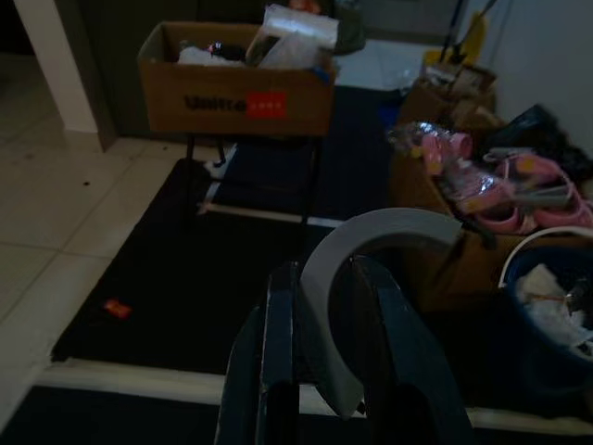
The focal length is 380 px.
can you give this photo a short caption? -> gripper with a curved piece in a cluttered room
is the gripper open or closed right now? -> closed on a curved grey piece
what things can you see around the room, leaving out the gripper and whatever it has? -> cardboard boxes, pink items, a blue bucket, dark mats, pale floor tiles
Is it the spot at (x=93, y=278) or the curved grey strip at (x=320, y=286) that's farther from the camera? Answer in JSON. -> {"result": "spot at (x=93, y=278)"}
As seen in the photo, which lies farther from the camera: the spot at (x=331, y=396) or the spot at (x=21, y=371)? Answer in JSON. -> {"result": "spot at (x=21, y=371)"}
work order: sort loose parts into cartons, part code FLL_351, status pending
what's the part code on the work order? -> FLL_351
